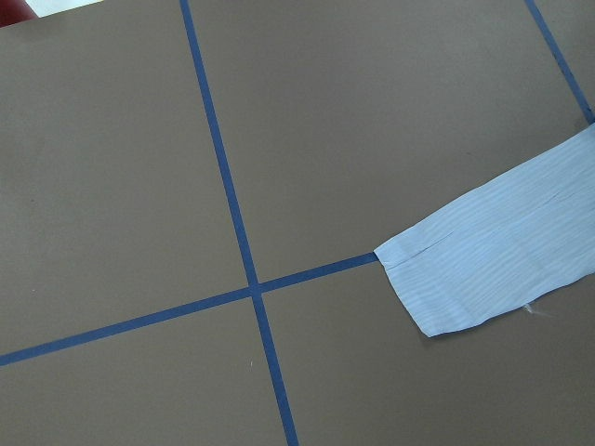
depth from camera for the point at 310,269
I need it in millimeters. 440 mm
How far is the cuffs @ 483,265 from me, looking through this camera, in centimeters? 43.2 cm
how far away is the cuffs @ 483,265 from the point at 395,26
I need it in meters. 0.296 m
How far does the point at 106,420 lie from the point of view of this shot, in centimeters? 40.8 cm
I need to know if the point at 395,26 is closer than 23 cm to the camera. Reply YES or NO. NO
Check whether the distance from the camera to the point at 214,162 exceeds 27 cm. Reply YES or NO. YES
